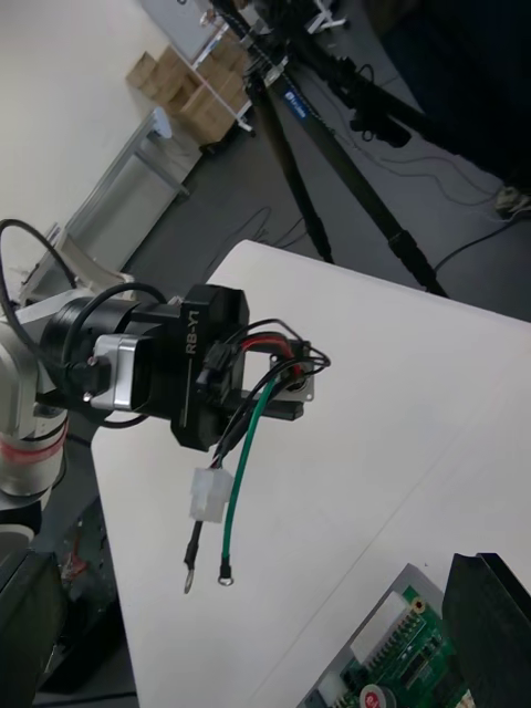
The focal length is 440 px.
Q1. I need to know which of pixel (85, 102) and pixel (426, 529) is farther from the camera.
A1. pixel (85, 102)

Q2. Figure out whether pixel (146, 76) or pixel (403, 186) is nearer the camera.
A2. pixel (403, 186)

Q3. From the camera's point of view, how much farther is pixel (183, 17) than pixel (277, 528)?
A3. 3.11 m

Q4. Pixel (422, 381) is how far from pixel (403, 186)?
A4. 1.86 m

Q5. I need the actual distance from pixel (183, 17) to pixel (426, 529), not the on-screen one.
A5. 4.58 m

